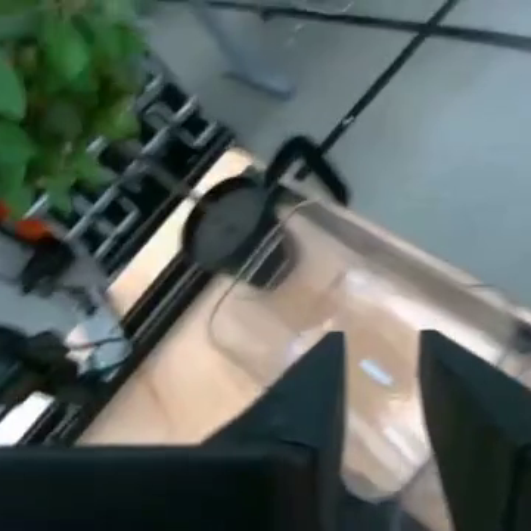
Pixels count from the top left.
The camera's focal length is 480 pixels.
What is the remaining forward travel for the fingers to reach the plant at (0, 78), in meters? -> Roughly 0.203 m ahead of the tips.
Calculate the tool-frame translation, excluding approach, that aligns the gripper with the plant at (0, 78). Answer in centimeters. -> It's 20.7 cm to the left and 6.4 cm up in the gripper's frame.
